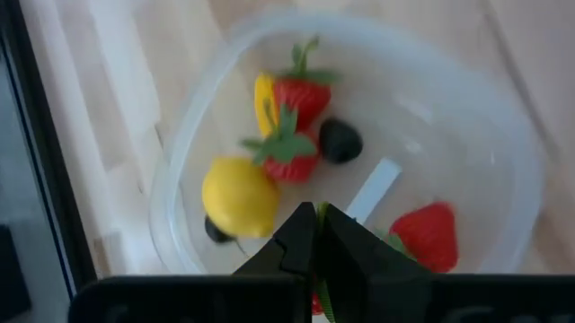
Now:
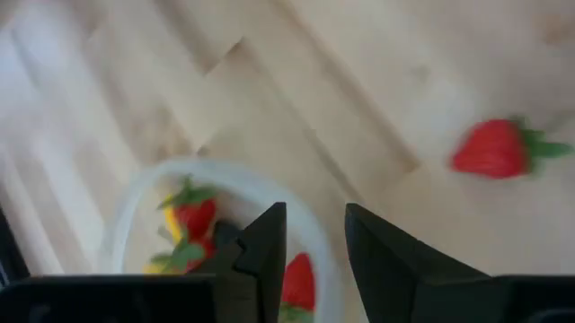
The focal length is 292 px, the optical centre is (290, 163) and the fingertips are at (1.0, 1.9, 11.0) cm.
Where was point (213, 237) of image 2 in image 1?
[321, 138]
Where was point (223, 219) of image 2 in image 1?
[334, 119]
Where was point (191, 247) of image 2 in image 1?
[299, 139]
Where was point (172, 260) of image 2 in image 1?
[267, 152]
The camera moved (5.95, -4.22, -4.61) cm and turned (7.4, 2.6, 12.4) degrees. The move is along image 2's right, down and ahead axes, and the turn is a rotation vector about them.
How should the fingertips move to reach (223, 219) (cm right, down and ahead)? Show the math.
Match in image 1: (334, 119)
Lens distortion: small
Without the rotation = (334, 119) rotated by (-7.4, -2.6, -12.4) degrees = (314, 150)
Shift in x = 314 − 223 = 91 px
Pixels from centre = 314 − 290 = 24 px
Depth = (focal length × move right − pixels from centre × move ahead) ÷ shift = (292 × 5.95 − 24 × (-4.61)) ÷ 91 = (1737.4 − (-110.64)) ÷ 91 = 1848.04 ÷ 91 = 20.3 cm
Right of the camera = (x − centre x) × depth ÷ focal length = (223 − 290) × 20.3 ÷ 292 = -4.7 cm
Down from the camera = (y − centre y) × depth ÷ focal length = (219 − 163) × 20.3 ÷ 292 = 3.9 cm
Offset = (right, down, depth) − fingertips = (-4.7, 3.9, 20.3) − (1.0, 1.9, 11.0) = (-5.7, 2.0, 9.3) cm
Between the fingers? no
